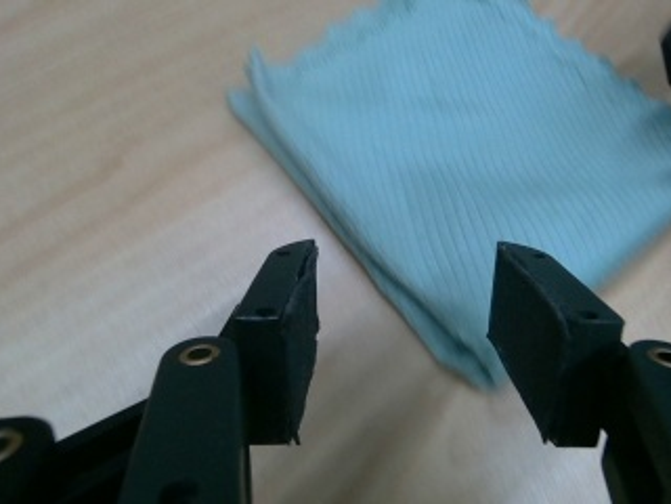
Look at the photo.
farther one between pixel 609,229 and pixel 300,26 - pixel 300,26
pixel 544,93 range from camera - 16.2 centimetres
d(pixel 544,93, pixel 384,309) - 10.4 centimetres
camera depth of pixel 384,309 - 12.6 centimetres
